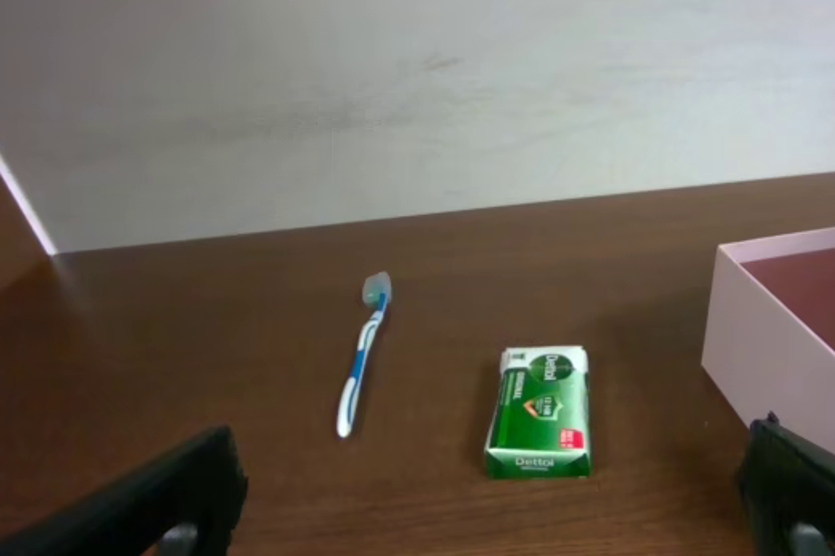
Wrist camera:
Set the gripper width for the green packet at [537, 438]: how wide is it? 2.1 inches.
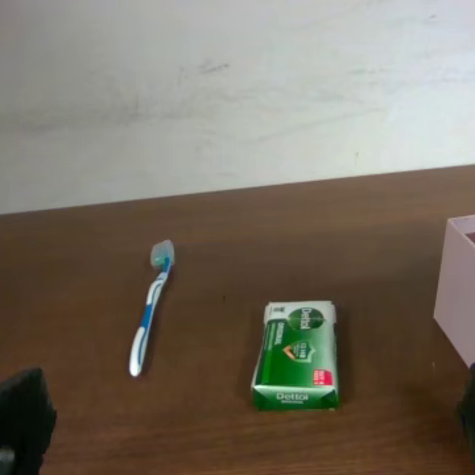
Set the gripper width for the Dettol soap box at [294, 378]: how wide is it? 2.0 inches.
